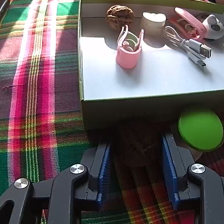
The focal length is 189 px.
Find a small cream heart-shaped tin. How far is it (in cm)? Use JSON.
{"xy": [153, 22], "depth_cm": 19.8}
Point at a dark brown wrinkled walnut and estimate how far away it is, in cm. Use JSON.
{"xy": [136, 146], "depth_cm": 10.7}
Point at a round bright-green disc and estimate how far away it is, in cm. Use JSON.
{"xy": [201, 129], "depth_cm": 11.1}
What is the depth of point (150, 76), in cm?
17.0
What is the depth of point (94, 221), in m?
0.091
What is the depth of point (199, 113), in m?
0.119
